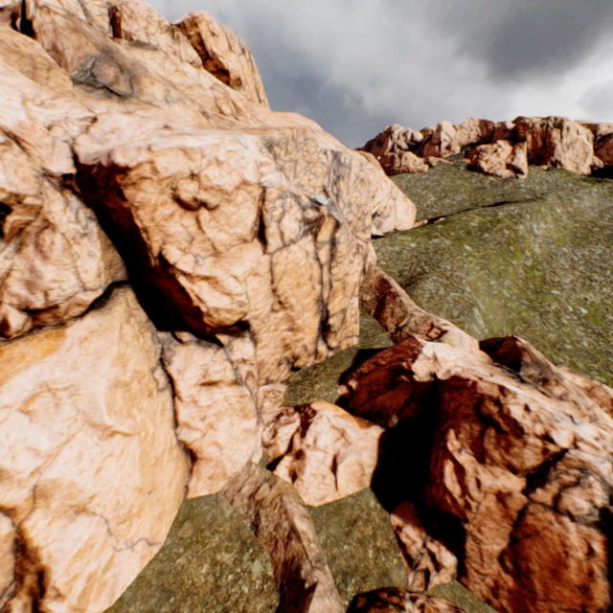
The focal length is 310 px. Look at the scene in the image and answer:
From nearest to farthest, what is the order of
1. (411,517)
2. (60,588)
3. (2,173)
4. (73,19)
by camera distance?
(60,588), (2,173), (411,517), (73,19)

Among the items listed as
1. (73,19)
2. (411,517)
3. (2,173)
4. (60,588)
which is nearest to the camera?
(60,588)

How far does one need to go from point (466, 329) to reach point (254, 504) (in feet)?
76.4

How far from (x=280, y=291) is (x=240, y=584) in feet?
42.1

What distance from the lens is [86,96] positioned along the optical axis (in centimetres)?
1731

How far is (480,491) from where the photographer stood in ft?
44.2

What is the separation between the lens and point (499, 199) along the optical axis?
189 ft

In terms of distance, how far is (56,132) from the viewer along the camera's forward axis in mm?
13875

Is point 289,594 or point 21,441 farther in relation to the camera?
point 289,594

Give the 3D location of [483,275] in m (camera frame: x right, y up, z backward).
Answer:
(20.49, 3.61, -35.53)

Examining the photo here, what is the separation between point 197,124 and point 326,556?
978 inches

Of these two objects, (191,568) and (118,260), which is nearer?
(191,568)

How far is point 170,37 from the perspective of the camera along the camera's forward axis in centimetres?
2895

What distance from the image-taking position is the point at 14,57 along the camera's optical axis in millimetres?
16594

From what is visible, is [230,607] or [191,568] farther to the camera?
[191,568]

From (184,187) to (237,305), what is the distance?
5713mm

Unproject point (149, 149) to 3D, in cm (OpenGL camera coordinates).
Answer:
(-618, 618, -1209)

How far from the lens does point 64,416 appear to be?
1116cm

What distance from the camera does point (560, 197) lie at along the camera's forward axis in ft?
198

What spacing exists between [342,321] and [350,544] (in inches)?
531

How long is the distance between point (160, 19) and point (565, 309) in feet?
170

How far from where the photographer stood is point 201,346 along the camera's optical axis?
15.6m

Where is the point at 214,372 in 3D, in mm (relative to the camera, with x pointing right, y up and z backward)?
(-4728, -3356, -15680)
